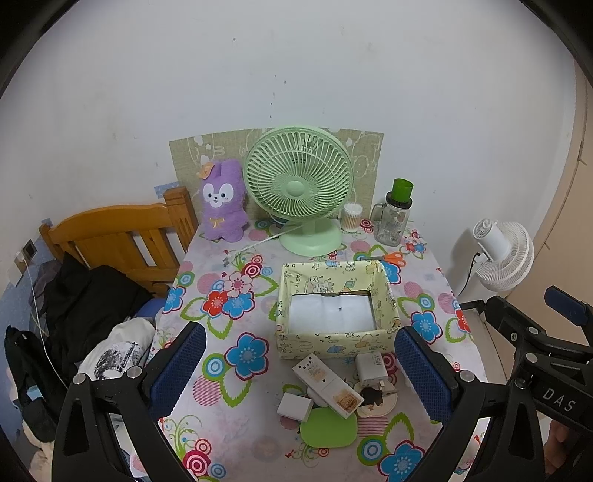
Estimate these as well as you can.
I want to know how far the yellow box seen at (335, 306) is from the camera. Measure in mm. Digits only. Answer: 473
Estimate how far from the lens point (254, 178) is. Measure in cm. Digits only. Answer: 42.6
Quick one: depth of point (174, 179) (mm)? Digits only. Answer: 598
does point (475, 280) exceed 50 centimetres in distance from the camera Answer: Yes
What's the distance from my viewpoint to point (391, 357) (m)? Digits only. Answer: 0.389
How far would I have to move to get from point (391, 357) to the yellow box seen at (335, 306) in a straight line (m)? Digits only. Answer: 0.161
